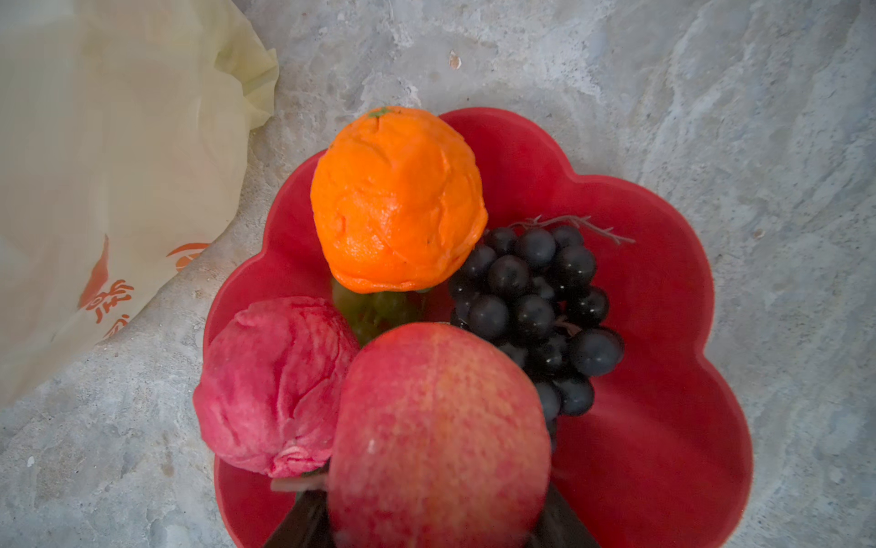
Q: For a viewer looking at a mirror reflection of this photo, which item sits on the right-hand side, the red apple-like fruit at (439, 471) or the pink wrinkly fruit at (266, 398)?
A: The pink wrinkly fruit
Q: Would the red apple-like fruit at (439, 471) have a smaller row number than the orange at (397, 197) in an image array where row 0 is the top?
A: No
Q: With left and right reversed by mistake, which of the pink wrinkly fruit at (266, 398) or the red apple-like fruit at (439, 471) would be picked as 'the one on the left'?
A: The red apple-like fruit
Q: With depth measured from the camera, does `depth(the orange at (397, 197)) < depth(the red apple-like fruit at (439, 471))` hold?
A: No
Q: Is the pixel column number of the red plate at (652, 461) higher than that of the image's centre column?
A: Yes
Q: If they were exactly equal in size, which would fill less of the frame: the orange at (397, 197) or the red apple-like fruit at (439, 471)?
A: The orange
